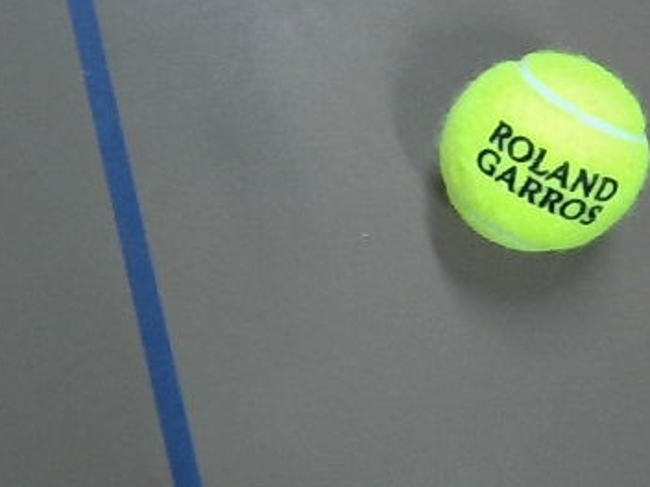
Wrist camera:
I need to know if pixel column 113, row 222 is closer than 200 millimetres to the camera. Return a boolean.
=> False
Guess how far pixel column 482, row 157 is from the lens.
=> From the viewpoint of this photo, pixel column 482, row 157 is 281 millimetres away.
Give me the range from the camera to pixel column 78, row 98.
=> From where the picture was taken, pixel column 78, row 98 is about 325 millimetres away.
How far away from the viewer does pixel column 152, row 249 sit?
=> The distance from the camera to pixel column 152, row 249 is 323 millimetres.
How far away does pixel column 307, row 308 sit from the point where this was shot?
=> The z-distance from the camera to pixel column 307, row 308 is 327 millimetres.
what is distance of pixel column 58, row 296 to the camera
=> The z-distance from the camera to pixel column 58, row 296 is 319 millimetres.
